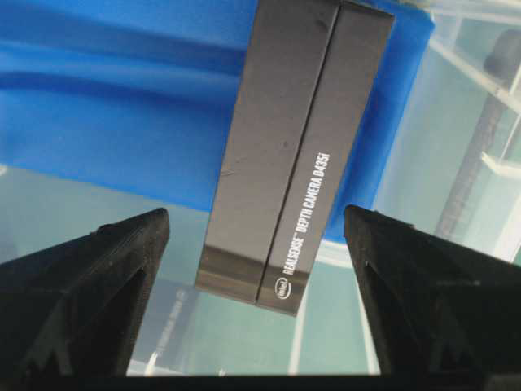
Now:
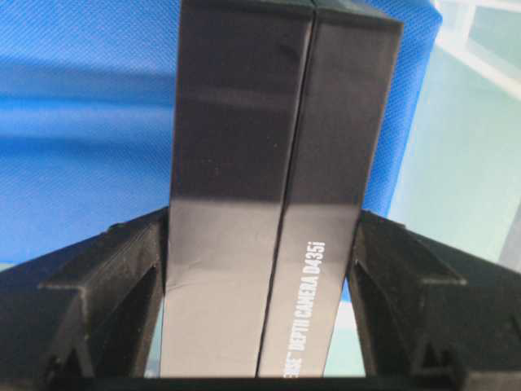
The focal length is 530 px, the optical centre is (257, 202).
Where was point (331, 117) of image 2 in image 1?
[343, 62]
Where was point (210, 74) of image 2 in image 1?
[274, 28]
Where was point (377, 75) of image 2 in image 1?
[372, 38]
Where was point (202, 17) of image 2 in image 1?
out of view
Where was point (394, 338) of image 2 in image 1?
on the gripper
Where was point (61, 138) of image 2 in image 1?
[146, 88]
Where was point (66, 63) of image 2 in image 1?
[159, 34]
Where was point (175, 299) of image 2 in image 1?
[231, 178]
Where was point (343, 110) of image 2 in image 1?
[351, 58]
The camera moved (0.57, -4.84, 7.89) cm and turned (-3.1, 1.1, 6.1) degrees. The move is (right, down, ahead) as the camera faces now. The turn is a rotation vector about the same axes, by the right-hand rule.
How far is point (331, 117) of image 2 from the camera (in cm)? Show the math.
Match in image 1: (343, 62)
Lens distortion: small
Without the rotation = (343, 62) rotated by (3.1, -1.1, -6.1) degrees = (317, 23)
Disparity in y = 23 - 117 = -94 px
Pixels from centre = 23 - 202 = -179 px
Depth = (focal length * move down - pixels from centre * move ahead) / disparity = (530 * (-4.84) - (-179) * 7.89) / (-94) = (-2565.2 - (-1412.31)) / (-94) = -1152.89 / (-94) = 12.3 cm
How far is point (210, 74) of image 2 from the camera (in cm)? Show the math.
Match in image 1: (274, 28)
Lens distortion: small
Without the rotation = (274, 28) rotated by (3.1, -1.1, -6.1) degrees = (244, -5)
Disparity in y = -5 - 74 = -79 px
Pixels from centre = -5 - 202 = -207 px
Depth = (focal length * move down - pixels from centre * move ahead) / disparity = (530 * (-4.84) - (-207) * 7.89) / (-79) = (-2565.2 - (-1633.23)) / (-79) = -931.97 / (-79) = 11.8 cm
